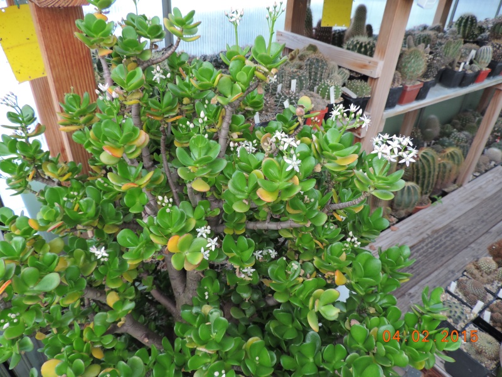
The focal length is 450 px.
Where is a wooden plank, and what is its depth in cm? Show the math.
Position in the image: (335, 53)
Opposite edges: (277, 33), (393, 73)
Span in the image = sqrt((393 - 277)^2 + (73 - 33)^2) = 123 px
Physical span: about 46.3 cm
Depth = focal length * physical span / span in the image = 450 * 46.3 / 123 = 169.4 cm
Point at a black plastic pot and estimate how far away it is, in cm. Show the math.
Position in the image: (354, 101)
Opposite edges: (328, 110), (367, 103)
Span in the image = sqrt((367 - 328)^2 + (110 - 103)^2) = 40 px
Physical span: about 14.3 cm
Depth = focal length * physical span / span in the image = 450 * 14.3 / 40 = 160.9 cm
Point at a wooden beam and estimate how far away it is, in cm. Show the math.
Position in the image: (64, 66)
Opposite edges: (56, 7), (83, 171)
Span in the image = sqrt((83 - 56)^2 + (171 - 7)^2) = 166 px
Physical span: about 31.4 cm
Depth = focal length * physical span / span in the image = 450 * 31.4 / 166 = 85.1 cm
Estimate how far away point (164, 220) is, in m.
0.731
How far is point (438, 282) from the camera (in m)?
1.918
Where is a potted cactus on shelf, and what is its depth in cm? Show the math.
Position in the image: (411, 70)
Opposite edges: (407, 103), (412, 37)
Span in the image = sqrt((412 - 407)^2 + (103 - 37)^2) = 66 px
Physical span: about 26.7 cm
Depth = focal length * physical span / span in the image = 450 * 26.7 / 66 = 182.0 cm
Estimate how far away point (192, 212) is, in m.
0.773
